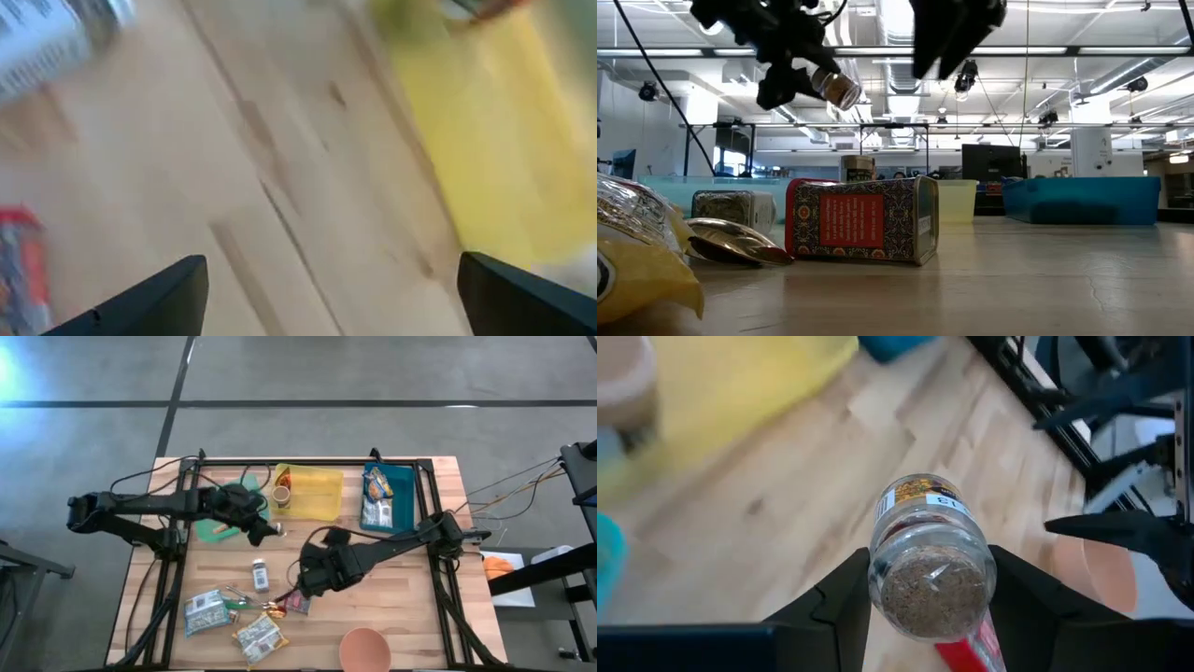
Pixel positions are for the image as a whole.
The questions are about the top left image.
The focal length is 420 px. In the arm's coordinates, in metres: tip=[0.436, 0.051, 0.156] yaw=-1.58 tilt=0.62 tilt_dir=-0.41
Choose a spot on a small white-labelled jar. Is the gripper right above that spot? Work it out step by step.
Small white-labelled jar: pixel (19, 24)
Going straight down, the gripper lands at: (252, 286)
Gap right in the image: about -0.129 m
Gap up in the image: about 0.128 m
Image right, in the arm's axes = (cos(yaw), sin(yaw)) = (cos(-1.58), sin(-1.58)) = (-0.009, -1.000)
Image up, in the arm's axes = (-sin(yaw), cos(yaw)) = (1.000, -0.009)
Move = gap right * image right + gap up * image up = -0.129 * (-0.009, -1.000) + 0.128 * (1.000, -0.009) = (0.129, 0.128) m
New position = tip + move = (0.436, 0.051) + (0.129, 0.128) = (0.565, 0.179) m
Distance to move = sqrt(0.129^2 + 0.128^2) = 0.182 m
Lined up (within 0.02 m)? 0.182 >= 0.02, so no
